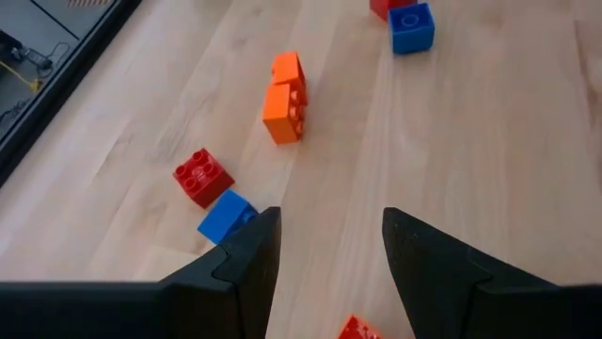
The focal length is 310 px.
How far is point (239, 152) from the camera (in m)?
0.25
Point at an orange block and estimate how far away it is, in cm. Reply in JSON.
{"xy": [283, 107], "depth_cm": 21.9}
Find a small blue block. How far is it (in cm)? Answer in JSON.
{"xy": [410, 19], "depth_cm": 24.6}
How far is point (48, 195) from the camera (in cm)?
28.0
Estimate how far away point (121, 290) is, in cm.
3.6
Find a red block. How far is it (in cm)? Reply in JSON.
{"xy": [201, 175], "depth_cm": 22.4}
